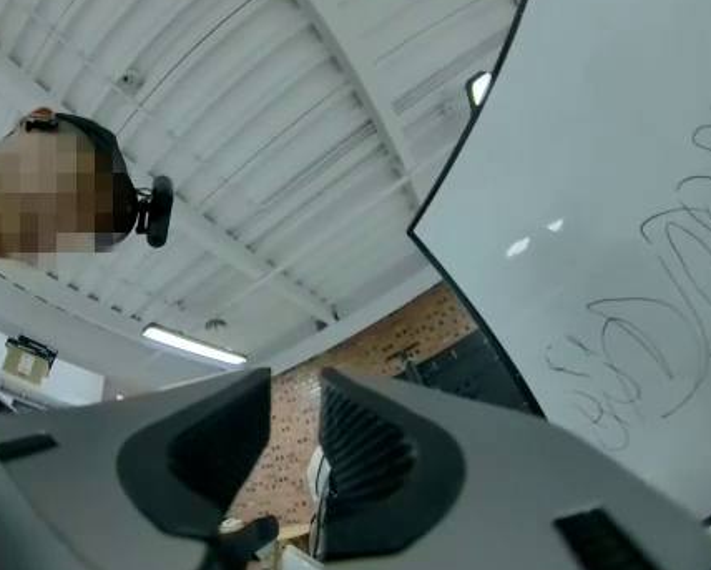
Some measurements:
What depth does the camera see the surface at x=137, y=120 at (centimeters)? around 95.4 centimeters
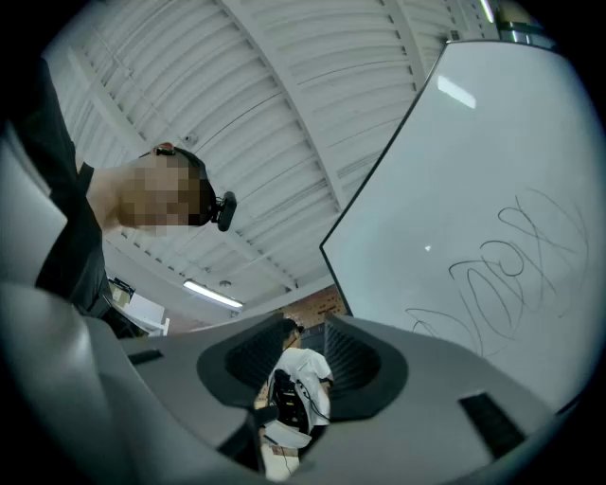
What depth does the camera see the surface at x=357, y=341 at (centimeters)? around 6.5 centimeters
